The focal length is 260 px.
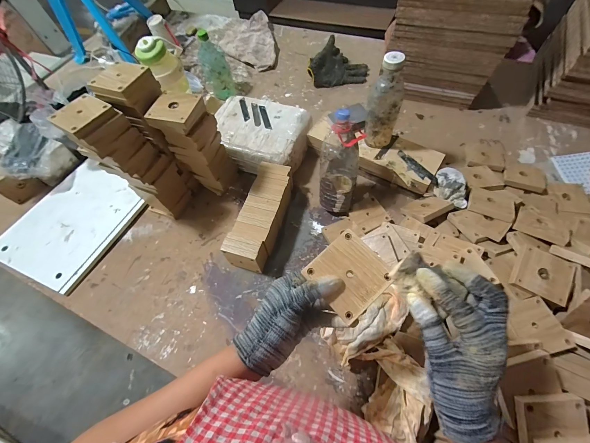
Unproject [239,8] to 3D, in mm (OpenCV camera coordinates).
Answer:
(-410, -1588, 1952)

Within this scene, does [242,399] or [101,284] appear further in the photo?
[101,284]

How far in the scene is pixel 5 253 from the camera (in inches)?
25.19

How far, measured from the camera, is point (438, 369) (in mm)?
254

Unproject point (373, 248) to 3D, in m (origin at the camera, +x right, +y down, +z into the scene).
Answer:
(0.165, 0.056, 0.549)

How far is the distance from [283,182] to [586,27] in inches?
33.15

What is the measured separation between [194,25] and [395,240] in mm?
1274

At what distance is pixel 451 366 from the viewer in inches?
9.74

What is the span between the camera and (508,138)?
2.475ft

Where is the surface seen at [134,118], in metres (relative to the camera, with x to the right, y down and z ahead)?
(-0.312, -0.200, 0.510)

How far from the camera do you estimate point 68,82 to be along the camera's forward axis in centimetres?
103.2

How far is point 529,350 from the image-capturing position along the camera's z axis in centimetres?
38.9

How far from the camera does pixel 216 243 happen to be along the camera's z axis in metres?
0.649

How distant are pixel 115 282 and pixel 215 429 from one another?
542 mm

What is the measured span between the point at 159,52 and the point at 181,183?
31.9cm

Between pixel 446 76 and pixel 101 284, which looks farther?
pixel 446 76

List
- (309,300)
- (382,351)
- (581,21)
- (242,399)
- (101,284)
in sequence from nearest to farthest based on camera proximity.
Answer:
(242,399)
(309,300)
(382,351)
(101,284)
(581,21)

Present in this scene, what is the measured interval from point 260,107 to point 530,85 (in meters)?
0.861

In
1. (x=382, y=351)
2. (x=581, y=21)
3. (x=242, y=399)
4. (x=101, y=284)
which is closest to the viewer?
(x=242, y=399)

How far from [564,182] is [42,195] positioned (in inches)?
55.47

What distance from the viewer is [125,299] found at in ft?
1.925

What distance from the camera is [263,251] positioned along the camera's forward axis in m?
0.572

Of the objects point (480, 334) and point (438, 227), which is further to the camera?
point (438, 227)
